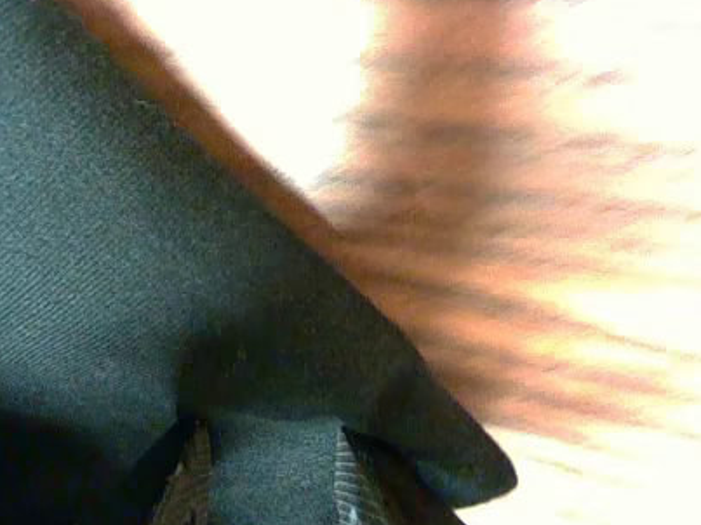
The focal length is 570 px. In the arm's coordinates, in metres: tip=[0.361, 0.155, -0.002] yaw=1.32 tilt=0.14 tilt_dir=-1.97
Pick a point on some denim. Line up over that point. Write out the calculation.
Denim: at (16, 287)
Spot straight below the gripper: (272, 440)
Error right in the picture ≈ -0.042 m
Error up in the picture ≈ 0.027 m
Picture right, in the arm's axes = (cos(yaw), sin(yaw)) = (cos(1.32), sin(1.32)) = (0.248, 0.969)
Picture up, in the arm's axes = (-sin(yaw), cos(yaw)) = (-0.969, 0.248)
Move = error right × picture right + error up × picture up = -0.042 × (0.248, 0.969) + 0.027 × (-0.969, 0.248) = (-0.037, -0.034) m
Goal = tip + move = (0.361, 0.155) + (-0.037, -0.034) = (0.324, 0.121) m
Distance to move = √((-0.037)² + (-0.034)²) = 0.050 m
Already lined up (within 0.02 m)? 0.050 ≥ 0.02, so no
